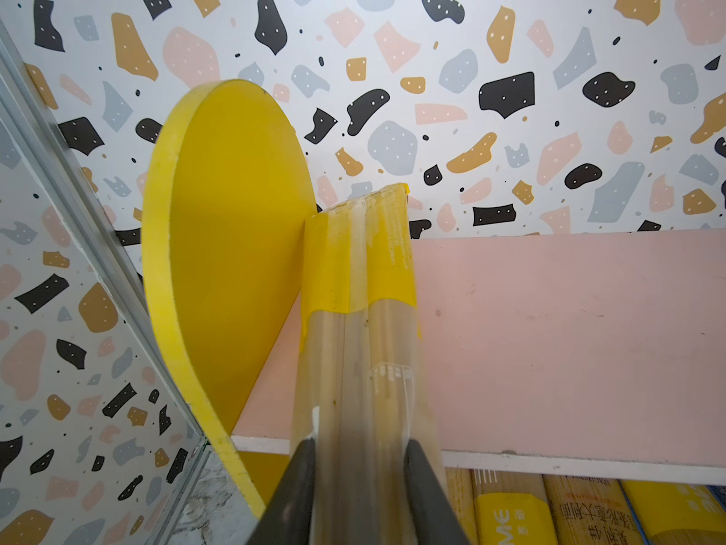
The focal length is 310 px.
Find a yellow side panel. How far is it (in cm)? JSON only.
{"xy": [226, 236], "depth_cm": 14.6}
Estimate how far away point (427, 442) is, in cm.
10.0
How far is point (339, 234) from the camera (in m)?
0.184
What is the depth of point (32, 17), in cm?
31.1
